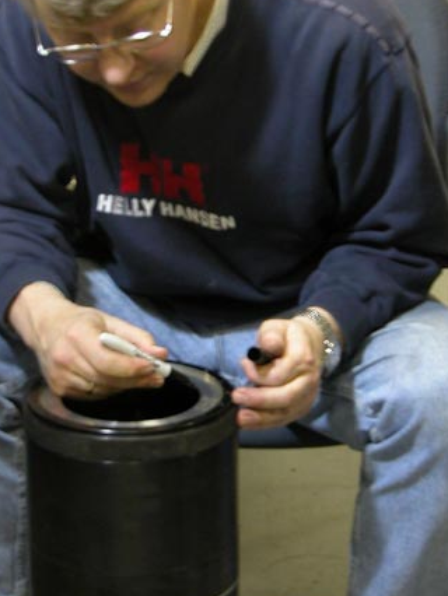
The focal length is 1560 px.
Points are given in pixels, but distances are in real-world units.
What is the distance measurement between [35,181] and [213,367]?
28 centimetres

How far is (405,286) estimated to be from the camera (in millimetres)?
1672

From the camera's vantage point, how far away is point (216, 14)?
1.62 m

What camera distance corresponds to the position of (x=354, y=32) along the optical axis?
1632 mm

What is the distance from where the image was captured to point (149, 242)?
169 centimetres

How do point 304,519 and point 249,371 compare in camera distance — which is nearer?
point 249,371

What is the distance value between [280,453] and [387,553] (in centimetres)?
89

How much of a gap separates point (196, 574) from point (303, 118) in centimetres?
50

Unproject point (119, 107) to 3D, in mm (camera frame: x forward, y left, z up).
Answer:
(1671, 111, 203)

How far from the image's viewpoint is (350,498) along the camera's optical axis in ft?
7.78

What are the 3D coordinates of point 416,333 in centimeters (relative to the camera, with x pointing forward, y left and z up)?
(163, -20, -4)

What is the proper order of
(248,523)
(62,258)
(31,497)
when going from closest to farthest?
1. (31,497)
2. (62,258)
3. (248,523)

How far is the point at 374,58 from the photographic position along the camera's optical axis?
1632 millimetres

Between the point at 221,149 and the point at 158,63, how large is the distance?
135 mm

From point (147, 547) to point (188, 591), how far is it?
0.21 feet

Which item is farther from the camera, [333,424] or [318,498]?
[318,498]

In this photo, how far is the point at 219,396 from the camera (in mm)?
1435

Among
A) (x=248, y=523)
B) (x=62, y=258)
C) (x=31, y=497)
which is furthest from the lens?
(x=248, y=523)

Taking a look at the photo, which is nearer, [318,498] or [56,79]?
[56,79]

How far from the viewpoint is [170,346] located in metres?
1.74

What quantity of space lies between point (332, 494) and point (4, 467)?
829 mm

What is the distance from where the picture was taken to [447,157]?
1835mm

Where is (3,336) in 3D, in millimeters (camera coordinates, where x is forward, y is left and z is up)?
(1682, 237, -41)
